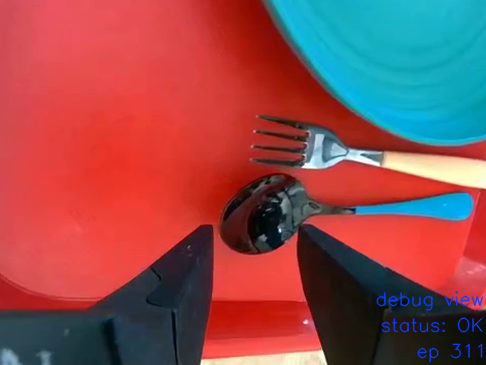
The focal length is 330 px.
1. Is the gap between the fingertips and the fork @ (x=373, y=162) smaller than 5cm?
nope
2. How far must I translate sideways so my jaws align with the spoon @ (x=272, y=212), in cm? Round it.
right: 1
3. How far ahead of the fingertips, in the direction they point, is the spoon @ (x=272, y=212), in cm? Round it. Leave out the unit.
5
